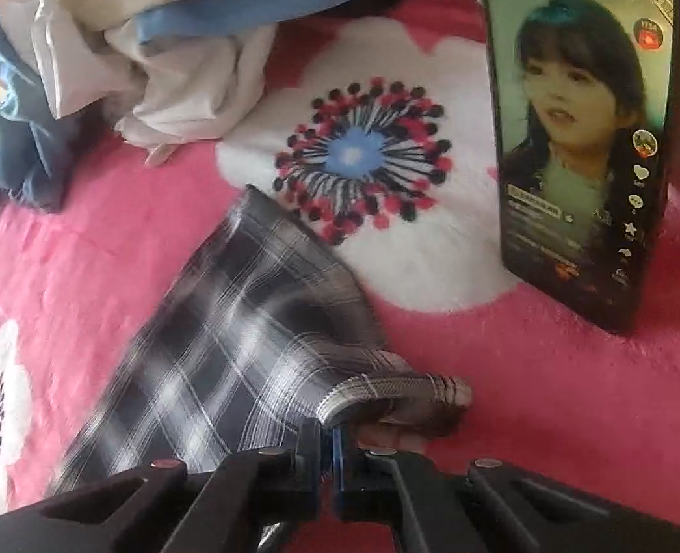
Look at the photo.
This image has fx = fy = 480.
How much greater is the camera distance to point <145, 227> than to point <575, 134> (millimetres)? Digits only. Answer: 237
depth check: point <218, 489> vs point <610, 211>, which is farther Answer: point <610, 211>
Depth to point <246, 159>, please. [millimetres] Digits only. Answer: 348
